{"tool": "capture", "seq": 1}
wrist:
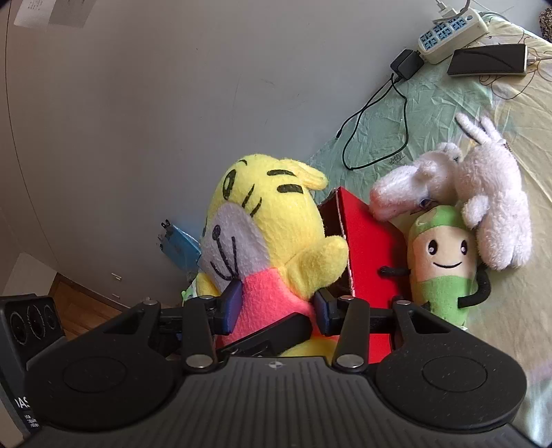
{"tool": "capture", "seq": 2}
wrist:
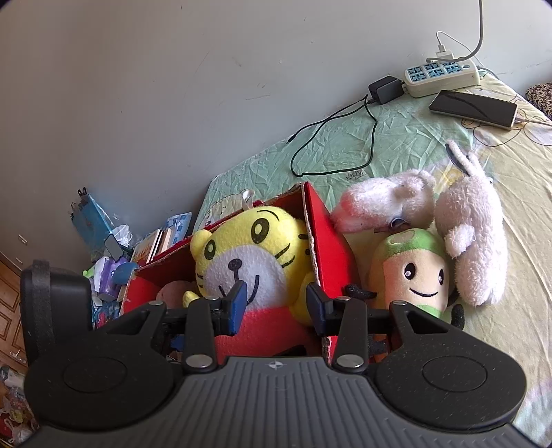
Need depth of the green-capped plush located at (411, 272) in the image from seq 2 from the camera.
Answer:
7 in.
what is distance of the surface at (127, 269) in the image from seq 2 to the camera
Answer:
23 in.
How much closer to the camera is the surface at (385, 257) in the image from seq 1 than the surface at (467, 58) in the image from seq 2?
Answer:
3 in.
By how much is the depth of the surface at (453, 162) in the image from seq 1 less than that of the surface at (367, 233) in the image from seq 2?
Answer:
3 in.
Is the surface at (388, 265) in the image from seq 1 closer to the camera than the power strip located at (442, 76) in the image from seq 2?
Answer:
Yes.
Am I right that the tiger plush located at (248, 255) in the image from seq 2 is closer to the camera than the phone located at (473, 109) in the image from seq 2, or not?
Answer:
Yes.
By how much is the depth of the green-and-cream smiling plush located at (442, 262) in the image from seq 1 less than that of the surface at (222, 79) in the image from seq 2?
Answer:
13 in.
